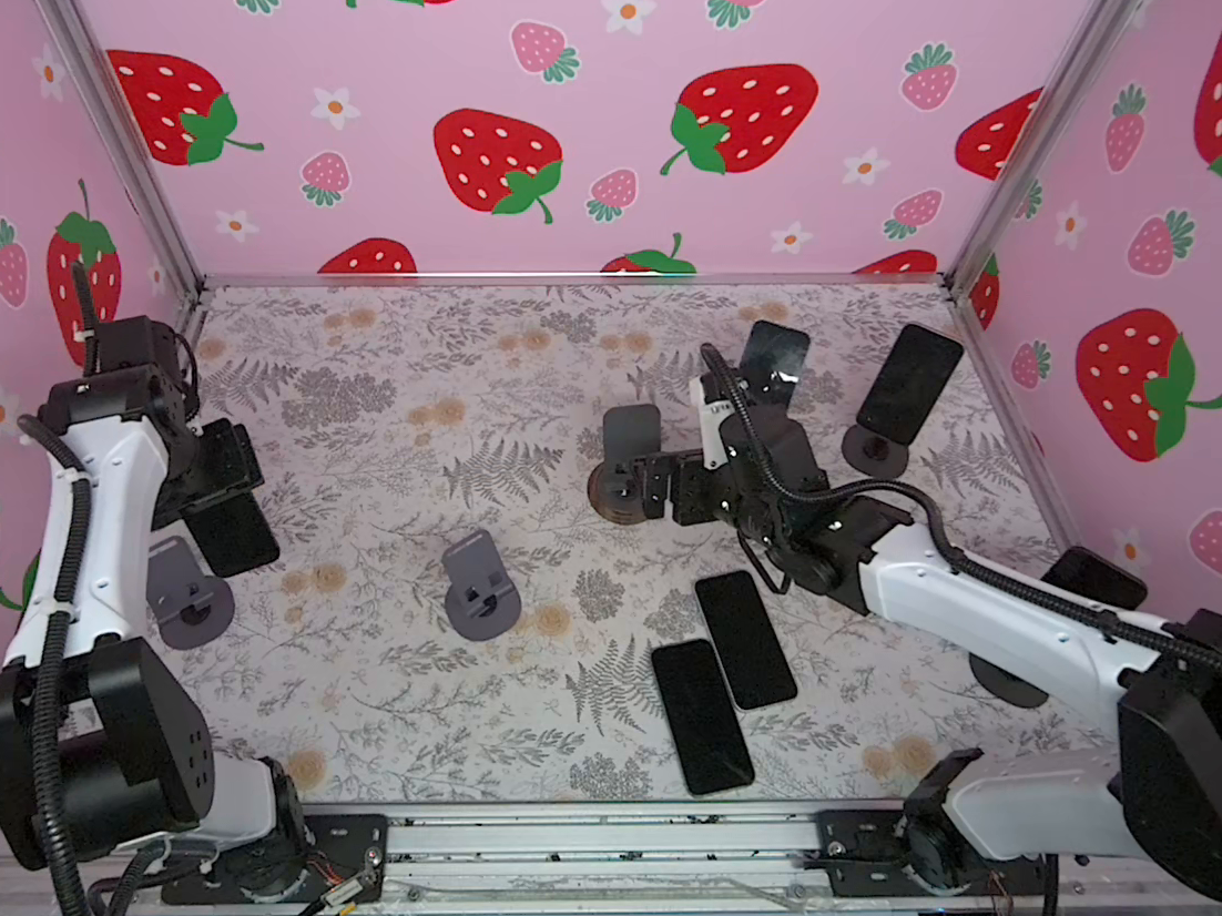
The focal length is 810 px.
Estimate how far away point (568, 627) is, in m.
0.898
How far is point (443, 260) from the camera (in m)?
1.257
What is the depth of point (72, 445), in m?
0.535
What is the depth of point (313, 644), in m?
0.888
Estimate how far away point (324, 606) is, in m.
0.915
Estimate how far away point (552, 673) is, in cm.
86.5
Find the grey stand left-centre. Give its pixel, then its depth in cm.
(482, 603), 85.9 cm
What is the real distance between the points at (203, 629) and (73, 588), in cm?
49.1
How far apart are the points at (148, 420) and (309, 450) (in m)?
0.497
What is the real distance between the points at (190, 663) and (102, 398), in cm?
44.2
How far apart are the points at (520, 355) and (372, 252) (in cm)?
29.3
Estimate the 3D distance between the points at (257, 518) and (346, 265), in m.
0.540
